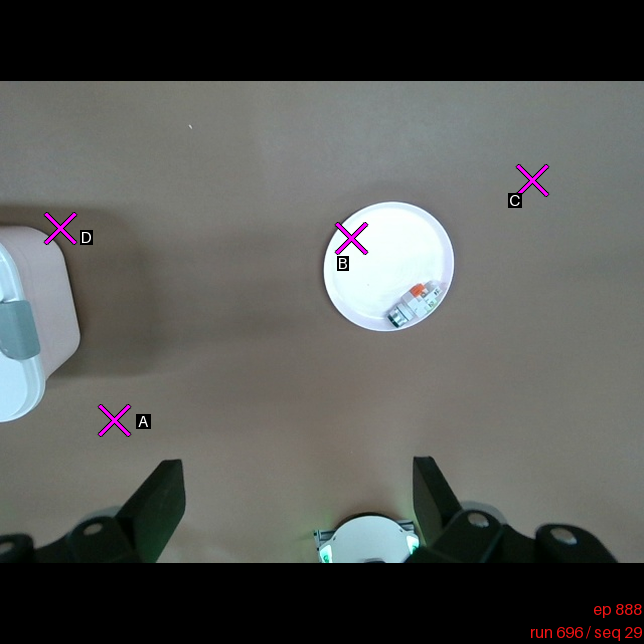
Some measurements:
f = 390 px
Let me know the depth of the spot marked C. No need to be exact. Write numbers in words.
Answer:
five hundred thirty-two millimetres
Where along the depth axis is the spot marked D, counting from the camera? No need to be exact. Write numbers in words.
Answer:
five hundred thirty-three millimetres
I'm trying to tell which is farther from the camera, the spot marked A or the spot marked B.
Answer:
the spot marked A
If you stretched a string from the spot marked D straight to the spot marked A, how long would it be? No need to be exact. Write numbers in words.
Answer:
three hundred nine millimetres
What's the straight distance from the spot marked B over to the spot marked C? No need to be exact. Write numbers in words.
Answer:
two hundred sixty-two millimetres
